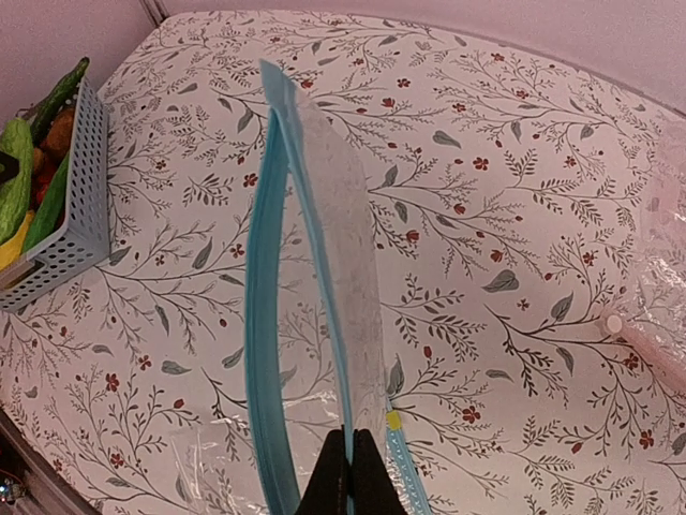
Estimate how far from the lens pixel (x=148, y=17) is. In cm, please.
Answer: Roughly 57.1 cm.
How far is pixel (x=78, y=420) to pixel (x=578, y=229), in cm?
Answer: roughly 53.4 cm
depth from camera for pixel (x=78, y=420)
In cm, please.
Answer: Approximately 27.8 cm.
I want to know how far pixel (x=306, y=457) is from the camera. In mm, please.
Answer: It's roughly 257 mm from the lens.
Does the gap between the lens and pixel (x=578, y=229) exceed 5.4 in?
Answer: Yep.
